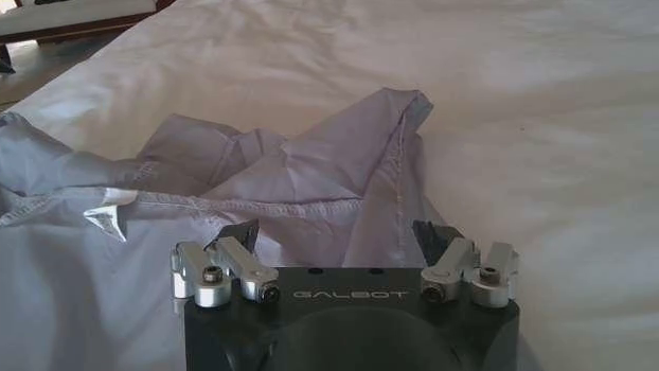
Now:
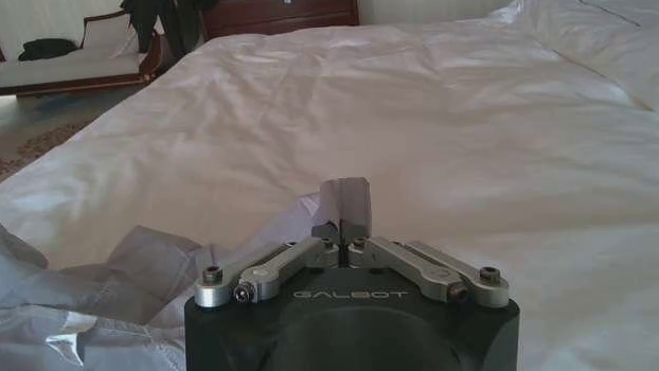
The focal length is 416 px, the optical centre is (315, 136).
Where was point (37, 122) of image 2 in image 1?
[60, 66]
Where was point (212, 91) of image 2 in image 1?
[237, 5]
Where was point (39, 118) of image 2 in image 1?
[62, 62]
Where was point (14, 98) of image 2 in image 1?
[35, 43]
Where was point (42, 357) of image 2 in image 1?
[82, 238]
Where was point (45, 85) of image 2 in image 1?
[63, 28]
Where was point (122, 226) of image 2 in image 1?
[154, 126]
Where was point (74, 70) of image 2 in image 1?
[91, 11]
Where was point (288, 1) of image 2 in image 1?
out of view
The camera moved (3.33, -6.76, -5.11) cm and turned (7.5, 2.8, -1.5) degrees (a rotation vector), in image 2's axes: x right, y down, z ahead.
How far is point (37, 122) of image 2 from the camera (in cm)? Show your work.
Same point in image 1: (60, 66)
Lens distortion: small
Corrected for the turn = (60, 66) rotated by (-7.5, -2.8, 1.5) degrees = (36, 113)
Shift in y = 113 - 122 = -9 px, too small to triangulate
Estimated depth: about 316.2 cm
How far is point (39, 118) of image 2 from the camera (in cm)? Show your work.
Same point in image 1: (62, 62)
Lens distortion: small
Corrected for the turn = (62, 62) rotated by (-7.5, -2.8, 1.5) degrees = (39, 109)
Shift in y = 109 - 118 = -9 px, too small to triangulate
Estimated depth: about 324.4 cm
